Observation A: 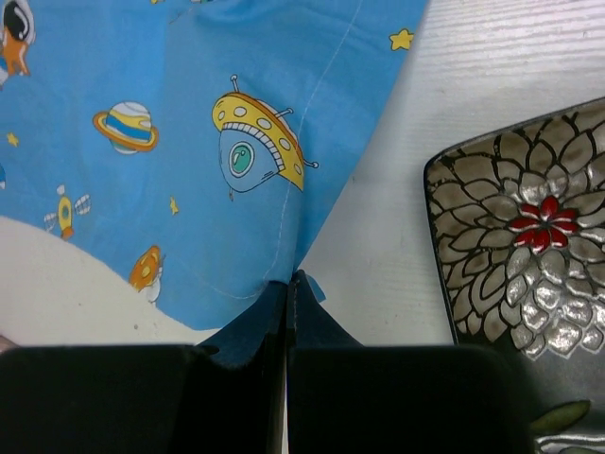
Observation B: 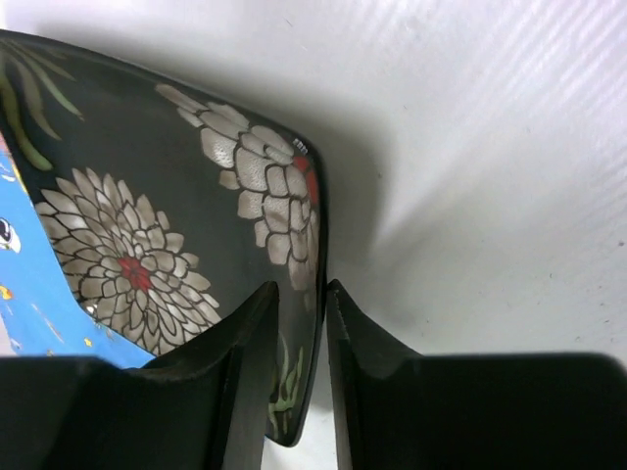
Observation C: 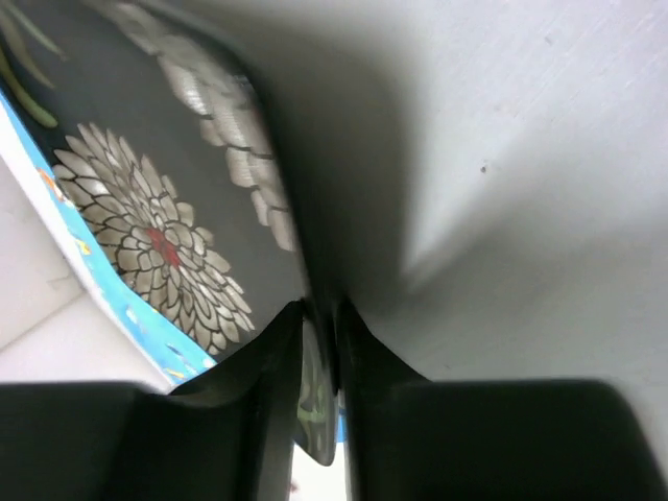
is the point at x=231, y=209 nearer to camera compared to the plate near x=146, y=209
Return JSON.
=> {"result": true}
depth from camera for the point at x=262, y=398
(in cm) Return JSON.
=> {"result_cm": 6.7}
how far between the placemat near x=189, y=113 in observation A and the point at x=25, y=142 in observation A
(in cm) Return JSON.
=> {"result_cm": 18.4}
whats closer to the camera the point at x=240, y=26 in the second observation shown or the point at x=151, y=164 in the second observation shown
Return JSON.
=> {"result": "point at x=240, y=26 in the second observation shown"}
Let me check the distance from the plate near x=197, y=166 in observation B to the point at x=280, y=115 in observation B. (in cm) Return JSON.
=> {"result_cm": 4.3}
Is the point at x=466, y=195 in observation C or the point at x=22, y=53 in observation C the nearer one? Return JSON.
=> {"result": "point at x=466, y=195 in observation C"}
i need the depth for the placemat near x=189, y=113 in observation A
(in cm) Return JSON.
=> {"result_cm": 23.9}
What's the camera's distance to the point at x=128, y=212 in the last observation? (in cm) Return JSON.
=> {"result_cm": 21.6}
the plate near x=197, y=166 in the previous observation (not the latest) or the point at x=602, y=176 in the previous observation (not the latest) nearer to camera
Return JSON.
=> {"result": "point at x=602, y=176 in the previous observation (not the latest)"}
